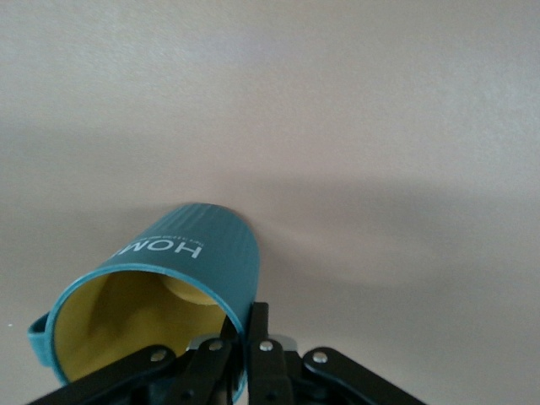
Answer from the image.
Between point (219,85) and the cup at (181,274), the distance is 123 mm.
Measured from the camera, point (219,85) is 196 mm away.
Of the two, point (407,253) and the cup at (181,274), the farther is point (407,253).
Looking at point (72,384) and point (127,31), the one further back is point (127,31).
